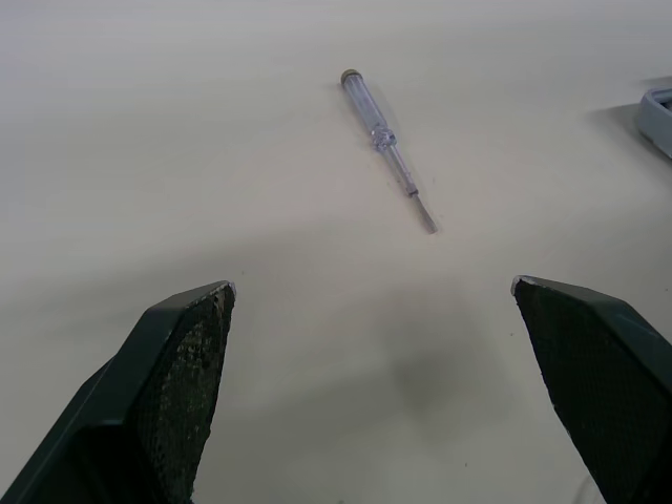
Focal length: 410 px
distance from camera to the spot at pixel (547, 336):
3.5 inches.
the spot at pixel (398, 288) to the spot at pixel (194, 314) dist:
3.5 inches.
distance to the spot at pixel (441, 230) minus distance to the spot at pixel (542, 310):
3.1 inches.
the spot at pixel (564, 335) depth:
3.2 inches.
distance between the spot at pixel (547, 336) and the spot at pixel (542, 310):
0.2 inches.
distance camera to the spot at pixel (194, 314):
3.0 inches.
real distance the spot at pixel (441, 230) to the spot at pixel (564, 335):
3.7 inches.
